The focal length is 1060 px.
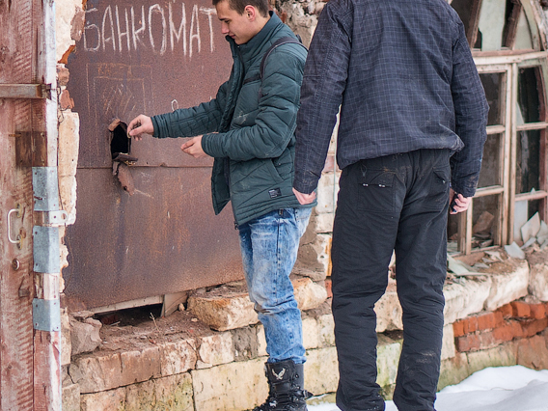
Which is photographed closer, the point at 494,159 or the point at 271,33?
the point at 271,33

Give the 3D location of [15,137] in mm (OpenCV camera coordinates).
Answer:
(-852, -226, 3453)

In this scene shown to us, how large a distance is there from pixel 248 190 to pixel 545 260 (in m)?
3.20

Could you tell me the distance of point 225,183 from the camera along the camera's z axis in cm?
413

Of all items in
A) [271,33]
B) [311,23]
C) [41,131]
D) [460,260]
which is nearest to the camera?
[41,131]

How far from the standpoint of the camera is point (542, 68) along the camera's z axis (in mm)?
6934

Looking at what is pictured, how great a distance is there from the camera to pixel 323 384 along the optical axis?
5301 mm

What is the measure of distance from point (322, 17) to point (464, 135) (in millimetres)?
672

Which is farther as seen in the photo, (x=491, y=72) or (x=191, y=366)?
(x=491, y=72)

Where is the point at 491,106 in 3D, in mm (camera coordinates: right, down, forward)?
(1330, -610, 6796)

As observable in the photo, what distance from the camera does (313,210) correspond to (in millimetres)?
5319

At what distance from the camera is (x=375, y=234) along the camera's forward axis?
373 cm

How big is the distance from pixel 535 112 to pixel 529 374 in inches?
68.5

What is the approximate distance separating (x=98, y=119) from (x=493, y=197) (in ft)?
10.4

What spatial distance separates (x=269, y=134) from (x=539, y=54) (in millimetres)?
3467

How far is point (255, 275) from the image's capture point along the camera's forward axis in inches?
160

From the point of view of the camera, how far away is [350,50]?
377 centimetres

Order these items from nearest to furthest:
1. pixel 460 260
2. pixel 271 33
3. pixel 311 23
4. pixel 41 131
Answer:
pixel 41 131 < pixel 271 33 < pixel 311 23 < pixel 460 260

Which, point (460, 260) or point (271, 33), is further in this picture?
point (460, 260)

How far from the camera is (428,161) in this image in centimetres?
376

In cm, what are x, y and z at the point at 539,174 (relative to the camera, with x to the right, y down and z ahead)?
(168, -20, 708)

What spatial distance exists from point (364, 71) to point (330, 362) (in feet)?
6.56

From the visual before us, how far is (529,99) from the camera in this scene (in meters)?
7.02
